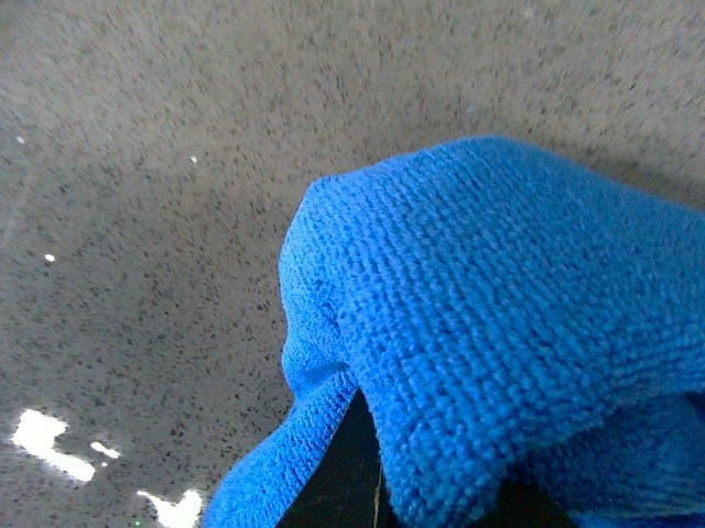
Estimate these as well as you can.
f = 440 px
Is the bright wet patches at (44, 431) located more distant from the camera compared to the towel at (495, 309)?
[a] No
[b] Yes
b
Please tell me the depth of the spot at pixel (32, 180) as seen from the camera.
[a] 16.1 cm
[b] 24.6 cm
b
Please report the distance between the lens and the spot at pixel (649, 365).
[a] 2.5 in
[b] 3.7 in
a
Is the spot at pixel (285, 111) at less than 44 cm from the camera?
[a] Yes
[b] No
a
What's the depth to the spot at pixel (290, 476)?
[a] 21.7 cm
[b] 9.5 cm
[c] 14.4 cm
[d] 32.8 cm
b
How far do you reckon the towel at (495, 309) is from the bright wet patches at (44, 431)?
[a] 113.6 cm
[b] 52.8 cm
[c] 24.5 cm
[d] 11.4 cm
c
